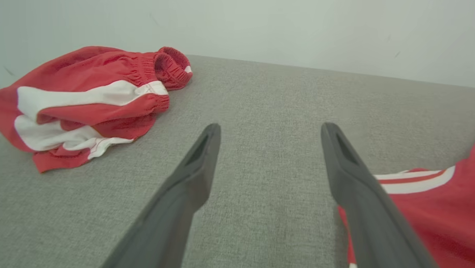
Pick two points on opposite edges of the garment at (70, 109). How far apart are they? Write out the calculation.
Real span ≈ 22.8 cm
Edge pixels: (7, 139), (186, 57)
Span in the image = √((186 − 7)² + (139 − 57)²) = 197 px
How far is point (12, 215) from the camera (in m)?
0.18
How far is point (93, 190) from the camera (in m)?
0.20
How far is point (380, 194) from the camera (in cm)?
7.1
